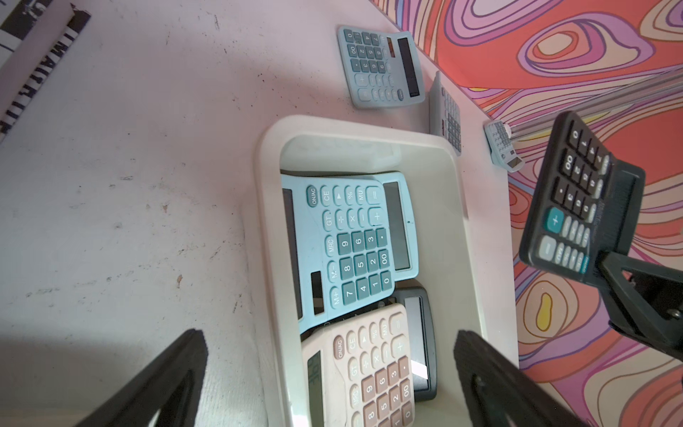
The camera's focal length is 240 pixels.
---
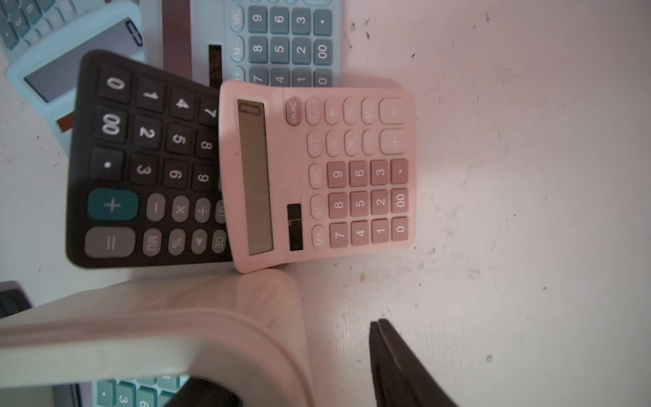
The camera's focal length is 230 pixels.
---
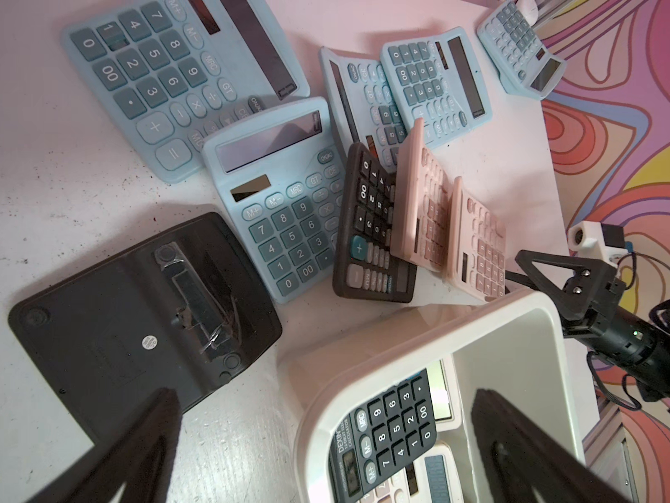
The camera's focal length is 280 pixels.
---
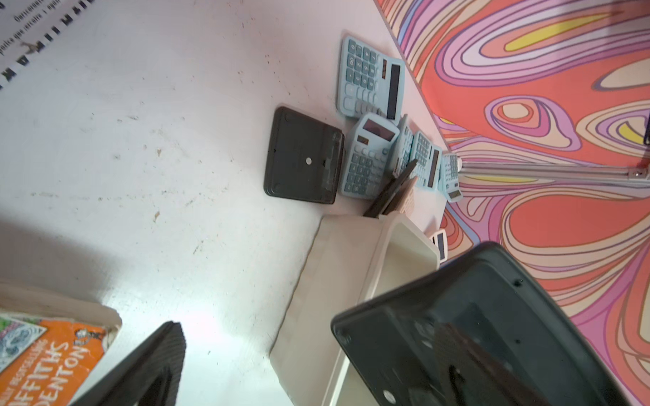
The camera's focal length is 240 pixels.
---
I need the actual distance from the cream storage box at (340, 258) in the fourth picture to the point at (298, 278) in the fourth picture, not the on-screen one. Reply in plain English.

It comes to 3.8 inches.

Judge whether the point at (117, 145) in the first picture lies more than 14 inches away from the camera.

No.

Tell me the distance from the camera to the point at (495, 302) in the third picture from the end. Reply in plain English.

Estimated at 7.7 inches.

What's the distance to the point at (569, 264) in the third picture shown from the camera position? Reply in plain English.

I'd say 12.2 inches.

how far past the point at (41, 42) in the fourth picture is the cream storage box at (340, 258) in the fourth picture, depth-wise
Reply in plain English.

Around 6.6 inches deeper.

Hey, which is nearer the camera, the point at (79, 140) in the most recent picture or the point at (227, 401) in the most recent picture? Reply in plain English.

The point at (79, 140) in the most recent picture is nearer the lens.

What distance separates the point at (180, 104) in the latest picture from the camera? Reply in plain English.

Around 9.9 inches.

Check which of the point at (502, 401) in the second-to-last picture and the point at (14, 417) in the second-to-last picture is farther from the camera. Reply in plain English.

My answer is the point at (14, 417) in the second-to-last picture.

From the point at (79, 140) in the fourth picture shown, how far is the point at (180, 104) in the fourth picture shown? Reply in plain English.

roughly 3.5 inches

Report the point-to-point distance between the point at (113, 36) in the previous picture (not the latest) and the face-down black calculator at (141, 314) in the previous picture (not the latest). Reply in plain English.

My estimate is 7.5 inches.

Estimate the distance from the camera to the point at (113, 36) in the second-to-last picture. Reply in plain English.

8.1 inches or so.

